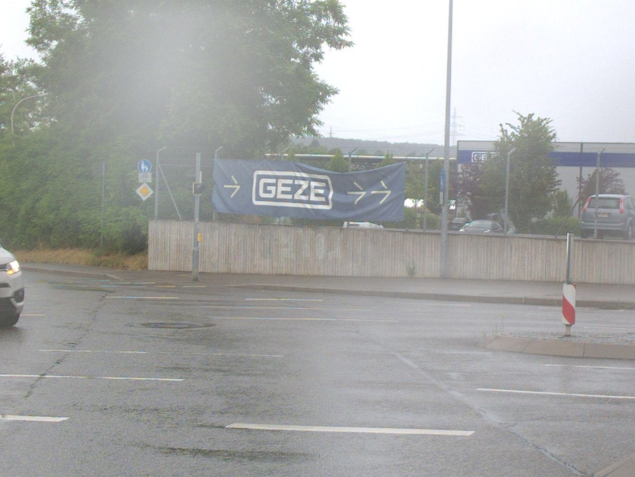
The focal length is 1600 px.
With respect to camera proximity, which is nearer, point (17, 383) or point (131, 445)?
point (131, 445)

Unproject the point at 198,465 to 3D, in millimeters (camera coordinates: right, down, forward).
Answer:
(-741, 1407, 9997)

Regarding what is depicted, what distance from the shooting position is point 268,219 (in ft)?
162

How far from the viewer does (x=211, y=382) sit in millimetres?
15241

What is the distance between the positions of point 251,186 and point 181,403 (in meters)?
31.3

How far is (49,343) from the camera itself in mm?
20069

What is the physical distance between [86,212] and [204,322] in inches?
1532

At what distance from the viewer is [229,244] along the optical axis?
45110mm

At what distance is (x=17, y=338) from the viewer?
20825 mm

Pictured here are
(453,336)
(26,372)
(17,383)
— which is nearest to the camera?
(17,383)

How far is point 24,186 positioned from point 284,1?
29108 millimetres

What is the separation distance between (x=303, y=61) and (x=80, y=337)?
2872cm

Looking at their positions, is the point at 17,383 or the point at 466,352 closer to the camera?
the point at 17,383

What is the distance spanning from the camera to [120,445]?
36.0ft

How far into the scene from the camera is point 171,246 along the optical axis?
46794 millimetres

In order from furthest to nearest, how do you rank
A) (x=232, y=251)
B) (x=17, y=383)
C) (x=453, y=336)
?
(x=232, y=251)
(x=453, y=336)
(x=17, y=383)

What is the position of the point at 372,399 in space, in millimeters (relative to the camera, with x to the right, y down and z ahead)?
(458, 1343, 13443)

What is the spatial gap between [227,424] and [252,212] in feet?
107

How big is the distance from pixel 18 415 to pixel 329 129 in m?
37.3

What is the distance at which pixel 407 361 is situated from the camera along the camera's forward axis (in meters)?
17.8

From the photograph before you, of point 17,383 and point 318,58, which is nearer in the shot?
point 17,383

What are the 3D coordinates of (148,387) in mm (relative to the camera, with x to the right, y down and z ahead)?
(-1540, 1350, 14626)

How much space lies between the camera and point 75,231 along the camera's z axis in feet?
215
